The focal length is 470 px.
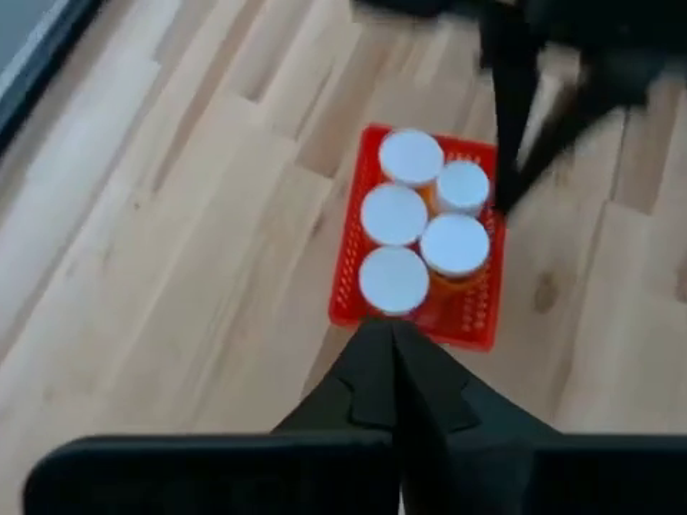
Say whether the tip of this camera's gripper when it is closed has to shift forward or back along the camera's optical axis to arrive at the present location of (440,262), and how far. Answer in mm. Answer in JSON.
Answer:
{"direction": "forward", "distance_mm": 197}

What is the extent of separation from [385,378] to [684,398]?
1.283 ft

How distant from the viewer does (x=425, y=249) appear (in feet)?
1.017

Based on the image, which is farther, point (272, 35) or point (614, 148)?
point (272, 35)

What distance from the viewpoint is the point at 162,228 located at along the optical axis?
38.7 cm

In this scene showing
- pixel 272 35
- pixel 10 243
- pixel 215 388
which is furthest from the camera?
pixel 272 35

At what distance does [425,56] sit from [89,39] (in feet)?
1.039

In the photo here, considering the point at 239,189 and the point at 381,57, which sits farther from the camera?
the point at 381,57

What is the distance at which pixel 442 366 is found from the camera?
0.078 meters

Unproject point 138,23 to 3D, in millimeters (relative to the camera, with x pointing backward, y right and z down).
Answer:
(-442, -195, -223)

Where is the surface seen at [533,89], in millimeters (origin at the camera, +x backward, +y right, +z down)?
(-191, 79, -70)

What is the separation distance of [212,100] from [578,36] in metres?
0.325

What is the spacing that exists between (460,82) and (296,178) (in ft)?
0.583

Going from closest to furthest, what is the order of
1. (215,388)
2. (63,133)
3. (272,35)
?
(215,388) → (63,133) → (272,35)

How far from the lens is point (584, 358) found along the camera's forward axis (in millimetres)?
361

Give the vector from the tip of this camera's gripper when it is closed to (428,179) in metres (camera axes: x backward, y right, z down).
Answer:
(-0.214, 0.048, -0.074)

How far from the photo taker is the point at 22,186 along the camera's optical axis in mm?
396

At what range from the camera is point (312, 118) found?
41.7 centimetres

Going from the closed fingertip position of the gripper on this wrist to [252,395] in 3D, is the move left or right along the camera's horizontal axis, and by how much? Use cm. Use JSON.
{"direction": "left", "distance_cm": 8.0}

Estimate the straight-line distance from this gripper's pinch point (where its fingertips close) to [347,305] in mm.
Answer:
205

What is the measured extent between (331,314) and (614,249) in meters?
0.252

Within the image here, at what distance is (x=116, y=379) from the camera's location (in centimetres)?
35.4

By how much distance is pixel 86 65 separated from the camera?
42.9 centimetres

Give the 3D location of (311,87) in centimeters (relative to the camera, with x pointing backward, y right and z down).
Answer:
(-42.5, -2.9, -15.5)

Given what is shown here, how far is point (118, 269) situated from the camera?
377mm

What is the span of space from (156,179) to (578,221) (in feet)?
1.191

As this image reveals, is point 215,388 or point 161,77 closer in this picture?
point 215,388
